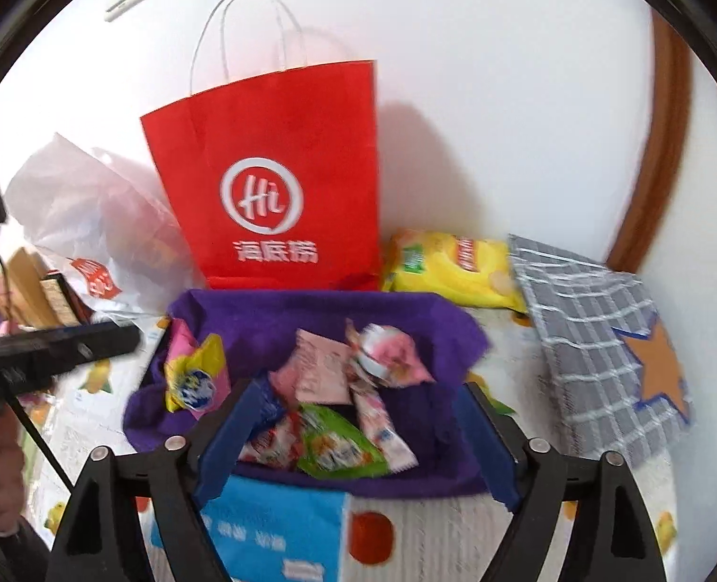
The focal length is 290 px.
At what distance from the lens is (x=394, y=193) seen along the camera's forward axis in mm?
382

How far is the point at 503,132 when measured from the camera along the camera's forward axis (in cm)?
30.8

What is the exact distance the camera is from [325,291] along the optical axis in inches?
13.02

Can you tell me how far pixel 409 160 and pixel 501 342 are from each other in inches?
9.98

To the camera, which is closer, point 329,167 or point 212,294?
point 329,167

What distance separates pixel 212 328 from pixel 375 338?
0.227 meters

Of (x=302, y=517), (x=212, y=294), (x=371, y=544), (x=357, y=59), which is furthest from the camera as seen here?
(x=212, y=294)

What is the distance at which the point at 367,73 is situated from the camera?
16.9 cm

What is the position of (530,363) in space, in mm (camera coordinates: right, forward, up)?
(198, 285, -81)

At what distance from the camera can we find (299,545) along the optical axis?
132 mm

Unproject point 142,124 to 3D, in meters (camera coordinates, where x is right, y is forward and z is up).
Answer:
(-0.209, 0.191, 0.166)

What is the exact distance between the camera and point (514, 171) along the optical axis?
34.3 centimetres

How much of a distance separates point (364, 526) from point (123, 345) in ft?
0.727

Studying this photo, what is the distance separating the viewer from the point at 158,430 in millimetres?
235

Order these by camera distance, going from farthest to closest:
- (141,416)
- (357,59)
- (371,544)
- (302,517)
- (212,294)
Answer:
1. (212,294)
2. (357,59)
3. (141,416)
4. (371,544)
5. (302,517)

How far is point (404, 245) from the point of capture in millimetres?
361

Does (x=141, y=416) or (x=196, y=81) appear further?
(x=196, y=81)

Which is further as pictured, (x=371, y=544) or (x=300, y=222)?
(x=300, y=222)

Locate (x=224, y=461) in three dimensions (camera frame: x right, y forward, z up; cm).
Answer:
(-4.1, 7.0, -5.1)

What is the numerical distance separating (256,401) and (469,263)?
31.5 cm

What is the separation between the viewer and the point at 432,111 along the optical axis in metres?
0.302

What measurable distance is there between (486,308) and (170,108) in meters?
0.415

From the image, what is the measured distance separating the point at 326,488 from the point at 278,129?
0.285 meters
